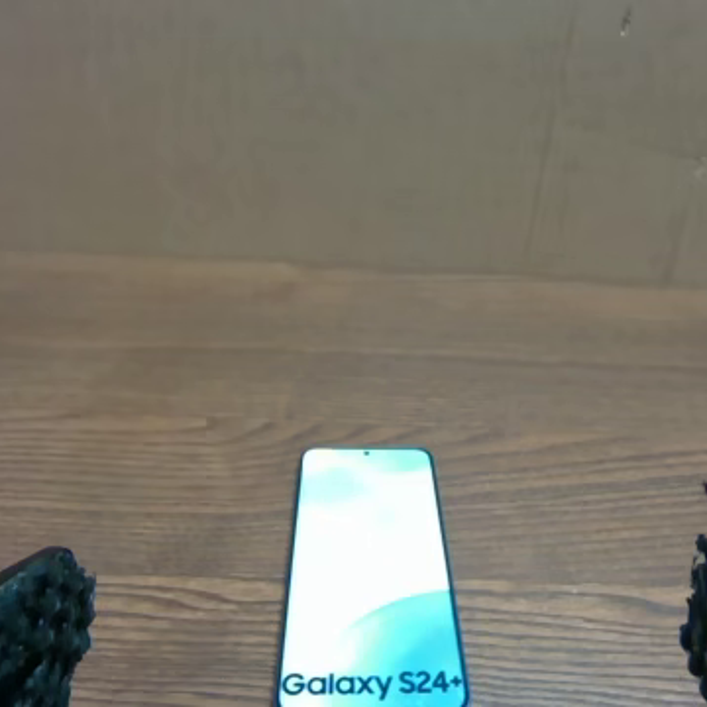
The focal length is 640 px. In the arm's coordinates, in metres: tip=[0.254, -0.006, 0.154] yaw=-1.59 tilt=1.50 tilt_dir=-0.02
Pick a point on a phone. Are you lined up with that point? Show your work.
Phone: at (370, 635)
Spot straight below the gripper: below the picture
Gap right in the picture ≈ 0.004 m
Gap up in the picture ≈ 0.105 m
Picture right, in the arm's axes = (cos(yaw), sin(yaw)) = (cos(-1.59), sin(-1.59)) = (-0.019, -1.000)
Picture up, in the arm's axes = (-sin(yaw), cos(yaw)) = (1.000, -0.019)
Move = gap right · picture right + gap up · picture up = 0.004 · (-0.019, -1.000) + 0.105 · (1.000, -0.019) = (0.105, -0.006) m
Goal = tip + move = (0.254, -0.006) + (0.105, -0.006) = (0.359, -0.012) m
Length of the move = √(0.105² + (-0.006)²) = 0.105 m
Lined up (within 0.02 m)? 0.105 ≥ 0.02, so no
